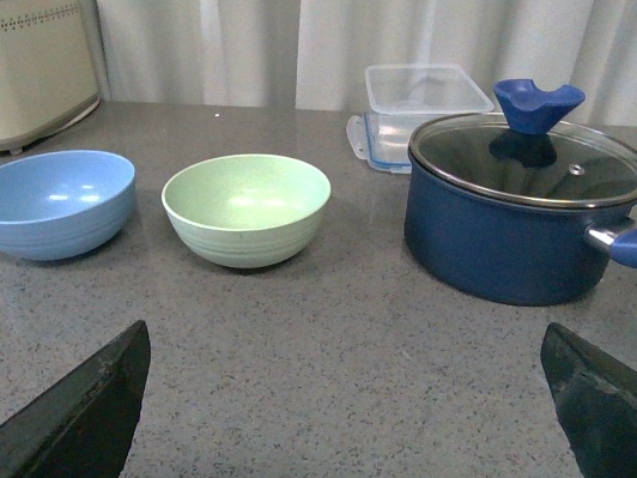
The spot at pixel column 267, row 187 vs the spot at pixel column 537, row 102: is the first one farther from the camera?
yes
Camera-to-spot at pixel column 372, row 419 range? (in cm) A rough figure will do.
26
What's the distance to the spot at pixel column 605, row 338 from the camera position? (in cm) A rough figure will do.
32
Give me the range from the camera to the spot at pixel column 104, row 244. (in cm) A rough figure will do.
40
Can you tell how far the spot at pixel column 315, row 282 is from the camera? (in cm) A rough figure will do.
37
